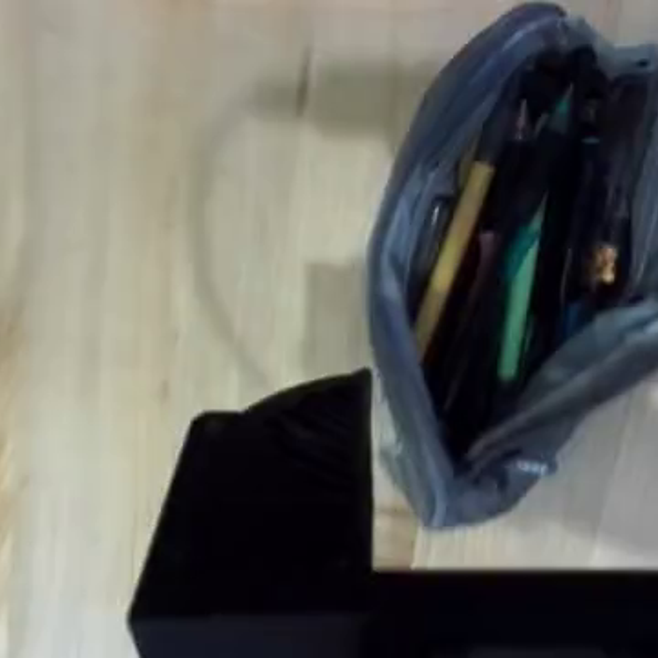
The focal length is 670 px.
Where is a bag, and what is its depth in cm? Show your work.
Pixel: (573, 258)
Edge pixels: (471, 524), (630, 47)
Size in pixels = √((630 - 471)² + (524 - 47)²) = 503 px
True size ≈ 20.9 cm
Distance = focal length · true size / size in pixels = 670 · 20.9 / 503 = 27.8 cm
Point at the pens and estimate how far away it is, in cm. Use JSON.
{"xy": [499, 275], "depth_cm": 28.3}
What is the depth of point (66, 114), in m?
0.328
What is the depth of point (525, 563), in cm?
35.3
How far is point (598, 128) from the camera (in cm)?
27.3
